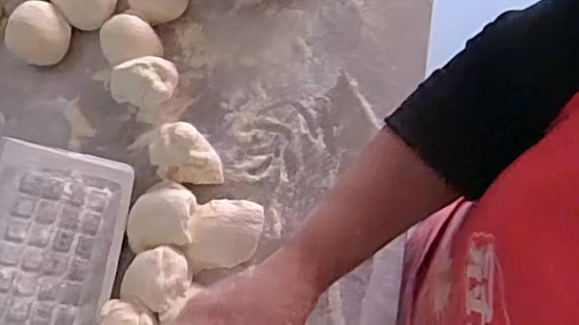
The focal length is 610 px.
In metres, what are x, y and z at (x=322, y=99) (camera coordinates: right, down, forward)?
(0.035, -0.067, 0.642)

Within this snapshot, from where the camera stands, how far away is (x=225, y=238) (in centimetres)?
56.8

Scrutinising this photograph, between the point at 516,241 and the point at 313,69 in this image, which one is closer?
the point at 516,241

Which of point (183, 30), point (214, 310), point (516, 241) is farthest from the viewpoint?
point (183, 30)

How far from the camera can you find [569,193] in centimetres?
28.2

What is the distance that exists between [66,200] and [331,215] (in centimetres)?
27.6

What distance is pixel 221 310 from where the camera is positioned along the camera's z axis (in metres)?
0.40

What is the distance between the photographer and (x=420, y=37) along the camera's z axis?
0.66m

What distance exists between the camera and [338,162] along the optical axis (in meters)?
0.62

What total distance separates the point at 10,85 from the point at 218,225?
0.28 m

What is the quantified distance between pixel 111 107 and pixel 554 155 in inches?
18.54

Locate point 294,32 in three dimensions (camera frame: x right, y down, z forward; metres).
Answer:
(0.006, -0.144, 0.677)

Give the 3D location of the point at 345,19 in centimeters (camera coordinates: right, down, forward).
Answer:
(6.1, -15.7, 66.8)

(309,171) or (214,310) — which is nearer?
(214,310)

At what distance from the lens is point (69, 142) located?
0.63 m

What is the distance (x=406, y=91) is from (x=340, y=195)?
0.864 feet

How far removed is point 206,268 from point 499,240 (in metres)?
0.32

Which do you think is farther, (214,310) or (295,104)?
(295,104)

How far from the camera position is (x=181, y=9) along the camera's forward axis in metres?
0.66

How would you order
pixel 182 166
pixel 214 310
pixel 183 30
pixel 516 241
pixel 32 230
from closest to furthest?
1. pixel 516 241
2. pixel 214 310
3. pixel 32 230
4. pixel 182 166
5. pixel 183 30

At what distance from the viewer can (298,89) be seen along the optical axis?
645 millimetres

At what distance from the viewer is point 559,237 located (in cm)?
28.0

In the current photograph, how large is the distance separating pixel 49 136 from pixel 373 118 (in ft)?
1.11
